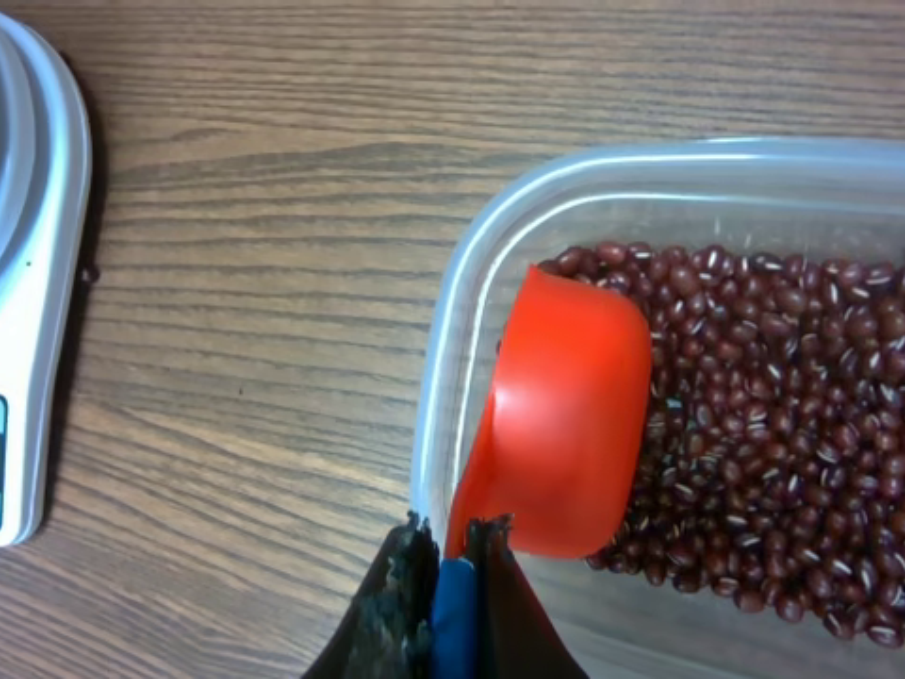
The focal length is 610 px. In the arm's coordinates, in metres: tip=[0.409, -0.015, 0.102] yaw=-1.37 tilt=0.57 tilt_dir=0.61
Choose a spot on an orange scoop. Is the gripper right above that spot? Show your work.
Orange scoop: pixel (551, 464)
Spot straight below the gripper: (547, 473)
Error right in the image ≈ 0.012 m
Error up in the image ≈ 0.013 m
Image right, in the arm's axes = (cos(yaw), sin(yaw)) = (cos(-1.37), sin(-1.37)) = (0.199, -0.980)
Image up, in the arm's axes = (-sin(yaw), cos(yaw)) = (0.980, 0.199)
Move = error right × image right + error up × image up = 0.012 × (0.199, -0.980) + 0.013 × (0.980, 0.199) = (0.015, -0.009) m
Target = tip + move = (0.409, -0.015) + (0.015, -0.009) = (0.424, -0.024) m
Length of the move = √(0.015² + (-0.009)²) = 0.017 m
Lined up (within 0.02 m)? 0.017 < 0.02, so yes
